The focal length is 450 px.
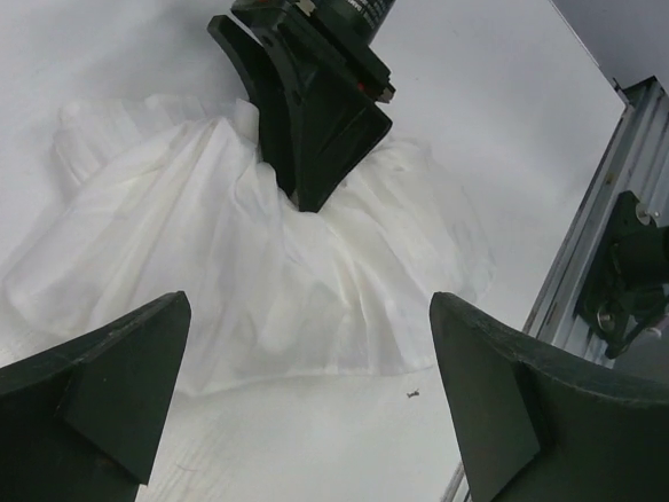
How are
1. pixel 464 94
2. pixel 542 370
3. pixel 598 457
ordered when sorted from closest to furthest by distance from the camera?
pixel 598 457 → pixel 542 370 → pixel 464 94

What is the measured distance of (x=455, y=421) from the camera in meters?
0.129

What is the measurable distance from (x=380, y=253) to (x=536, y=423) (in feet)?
0.849

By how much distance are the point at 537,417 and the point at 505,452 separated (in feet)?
0.061

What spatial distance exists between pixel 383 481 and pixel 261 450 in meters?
0.101

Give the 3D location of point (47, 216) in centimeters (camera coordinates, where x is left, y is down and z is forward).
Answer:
(17.1, -2.1, 26.2)

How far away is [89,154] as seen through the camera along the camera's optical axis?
0.916 ft

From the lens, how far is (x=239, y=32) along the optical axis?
27.6cm

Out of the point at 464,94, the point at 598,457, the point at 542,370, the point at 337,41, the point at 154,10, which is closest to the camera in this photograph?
the point at 598,457

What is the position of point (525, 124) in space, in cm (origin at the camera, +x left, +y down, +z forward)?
(-21.3, -14.2, 50.3)

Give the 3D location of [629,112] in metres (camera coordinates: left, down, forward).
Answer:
(-0.413, -0.193, 0.629)

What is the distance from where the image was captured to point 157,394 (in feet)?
0.403

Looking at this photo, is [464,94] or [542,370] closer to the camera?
[542,370]

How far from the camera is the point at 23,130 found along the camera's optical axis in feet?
0.866

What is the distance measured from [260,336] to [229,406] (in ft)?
0.163

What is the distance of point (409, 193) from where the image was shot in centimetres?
38.5

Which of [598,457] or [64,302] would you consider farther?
[64,302]

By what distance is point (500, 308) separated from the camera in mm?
426

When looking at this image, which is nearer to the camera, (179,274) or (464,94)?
(179,274)

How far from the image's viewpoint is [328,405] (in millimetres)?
323

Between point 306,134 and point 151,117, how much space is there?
11.2 cm

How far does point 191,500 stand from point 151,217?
17.5cm

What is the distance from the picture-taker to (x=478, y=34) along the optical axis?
493mm
